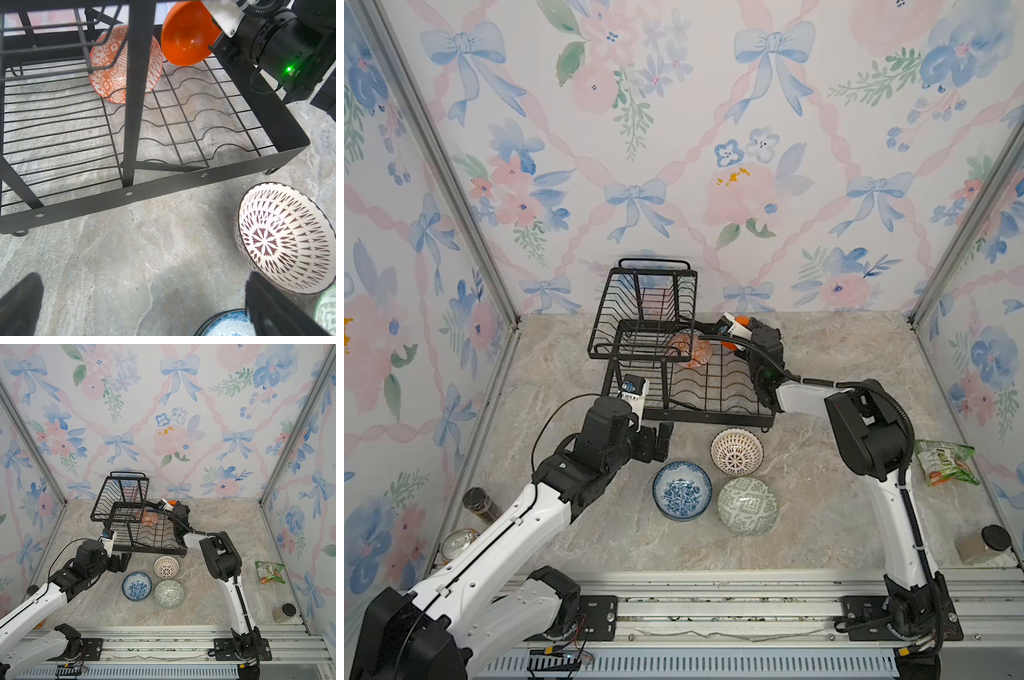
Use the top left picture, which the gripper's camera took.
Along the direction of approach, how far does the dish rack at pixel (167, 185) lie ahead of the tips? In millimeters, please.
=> Counting only the direction the gripper points, the dish rack at pixel (167, 185) is ahead of the jaw tips by 145 millimeters.
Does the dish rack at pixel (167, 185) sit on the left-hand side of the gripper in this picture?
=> no
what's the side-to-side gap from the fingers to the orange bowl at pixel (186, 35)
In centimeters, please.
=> The left/right displacement of the orange bowl at pixel (186, 35) relative to the tool tip is 8.1 centimeters right.
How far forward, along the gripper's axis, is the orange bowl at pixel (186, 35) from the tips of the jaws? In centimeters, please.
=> Only counting the approach direction, the orange bowl at pixel (186, 35) is forward of the fingertip plane by 36.4 centimeters.
